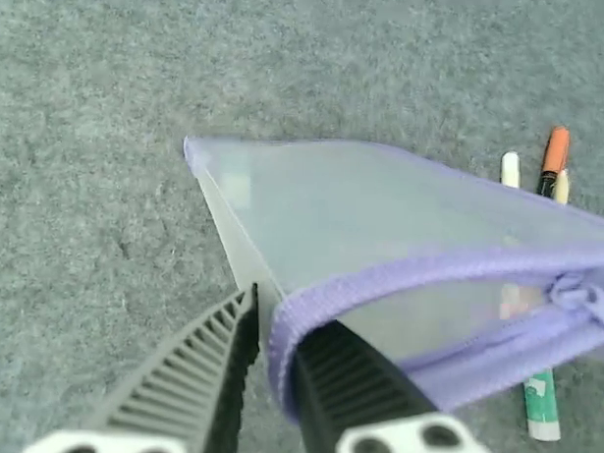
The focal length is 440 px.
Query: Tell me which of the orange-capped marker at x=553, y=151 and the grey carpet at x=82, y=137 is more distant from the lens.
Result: The orange-capped marker.
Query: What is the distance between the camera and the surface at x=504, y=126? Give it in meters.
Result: Around 0.371 meters.
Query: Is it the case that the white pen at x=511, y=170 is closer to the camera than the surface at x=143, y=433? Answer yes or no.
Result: No.
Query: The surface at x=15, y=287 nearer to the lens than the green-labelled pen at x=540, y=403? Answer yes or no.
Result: Yes.
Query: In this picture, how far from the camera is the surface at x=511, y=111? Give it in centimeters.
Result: Around 37.5 centimeters.
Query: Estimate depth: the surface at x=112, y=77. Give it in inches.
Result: Around 11.2 inches.
